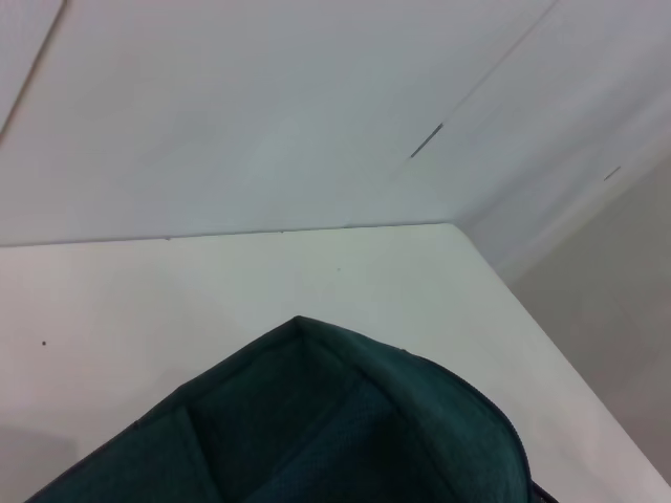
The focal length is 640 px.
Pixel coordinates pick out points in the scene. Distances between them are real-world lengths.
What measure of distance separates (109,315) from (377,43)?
0.805 feet

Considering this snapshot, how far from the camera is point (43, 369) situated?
0.344 meters

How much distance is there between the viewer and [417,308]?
2.137 ft

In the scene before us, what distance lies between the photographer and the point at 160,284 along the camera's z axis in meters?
0.441

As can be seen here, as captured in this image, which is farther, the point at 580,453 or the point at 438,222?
the point at 438,222

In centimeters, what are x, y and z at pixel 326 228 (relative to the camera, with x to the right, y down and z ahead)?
(-0.2, -2.6, 63.3)

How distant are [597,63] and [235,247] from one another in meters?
0.441

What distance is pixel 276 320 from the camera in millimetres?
496

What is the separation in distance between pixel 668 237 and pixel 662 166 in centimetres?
16.5

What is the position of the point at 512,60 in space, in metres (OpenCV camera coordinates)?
(0.159, -0.169, 0.559)

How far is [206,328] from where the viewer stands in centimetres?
44.1

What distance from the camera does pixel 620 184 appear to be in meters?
1.388

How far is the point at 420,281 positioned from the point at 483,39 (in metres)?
0.277

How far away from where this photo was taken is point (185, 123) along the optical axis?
14.91 inches

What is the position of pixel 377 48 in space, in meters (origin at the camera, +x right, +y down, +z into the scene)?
(0.033, -0.138, 0.428)

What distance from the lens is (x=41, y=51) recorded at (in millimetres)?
283

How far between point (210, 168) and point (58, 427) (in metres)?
0.188

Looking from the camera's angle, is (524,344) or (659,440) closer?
(524,344)

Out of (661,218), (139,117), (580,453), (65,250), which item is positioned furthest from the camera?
(661,218)

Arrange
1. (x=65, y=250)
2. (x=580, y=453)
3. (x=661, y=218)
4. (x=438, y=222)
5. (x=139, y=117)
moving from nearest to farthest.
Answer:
(x=139, y=117) < (x=65, y=250) < (x=580, y=453) < (x=438, y=222) < (x=661, y=218)

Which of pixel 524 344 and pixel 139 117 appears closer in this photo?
pixel 139 117

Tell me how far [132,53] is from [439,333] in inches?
16.96

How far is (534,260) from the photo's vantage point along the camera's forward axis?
1571 millimetres
